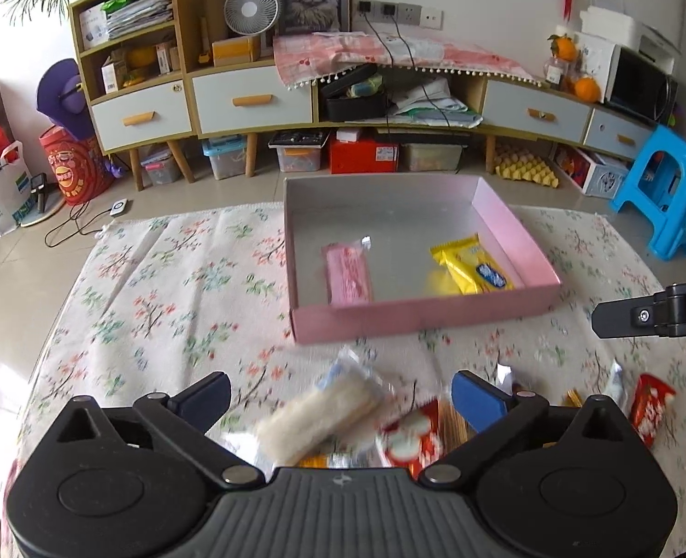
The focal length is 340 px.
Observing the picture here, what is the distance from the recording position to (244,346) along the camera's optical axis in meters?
0.28

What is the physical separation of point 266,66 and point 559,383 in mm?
1016

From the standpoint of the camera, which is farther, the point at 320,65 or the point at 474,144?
the point at 474,144

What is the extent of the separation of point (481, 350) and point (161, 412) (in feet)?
0.87

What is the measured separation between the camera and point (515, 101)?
93.6 centimetres

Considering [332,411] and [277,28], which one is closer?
[332,411]

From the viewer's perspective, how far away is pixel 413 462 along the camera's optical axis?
0.18 metres

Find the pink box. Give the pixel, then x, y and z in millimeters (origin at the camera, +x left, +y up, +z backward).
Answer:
[418,322], at (-62, -36, -279)

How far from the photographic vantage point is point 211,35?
2.719ft

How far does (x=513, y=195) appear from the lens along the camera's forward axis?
1095mm

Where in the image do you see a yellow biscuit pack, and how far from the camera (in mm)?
(475, 269), 314 mm

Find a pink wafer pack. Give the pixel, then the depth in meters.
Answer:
(348, 281), 0.287 meters

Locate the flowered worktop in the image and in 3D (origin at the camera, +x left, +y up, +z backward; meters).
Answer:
[160,304], at (0.183, -0.024, -0.308)

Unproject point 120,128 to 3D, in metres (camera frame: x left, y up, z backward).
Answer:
(0.750, 0.518, -0.902)

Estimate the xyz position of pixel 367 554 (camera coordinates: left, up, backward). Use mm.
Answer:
(-4, -41, -39)

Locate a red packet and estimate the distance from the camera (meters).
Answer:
(411, 442), 0.188 meters

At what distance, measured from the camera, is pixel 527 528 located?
3.9 centimetres

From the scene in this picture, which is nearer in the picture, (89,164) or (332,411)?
(332,411)

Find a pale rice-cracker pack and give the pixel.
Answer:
(325, 417)

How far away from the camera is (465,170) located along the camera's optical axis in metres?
1.18

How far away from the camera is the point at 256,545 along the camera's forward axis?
0.04m

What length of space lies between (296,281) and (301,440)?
6.02 inches

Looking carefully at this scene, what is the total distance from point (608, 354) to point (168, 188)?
1.31 m
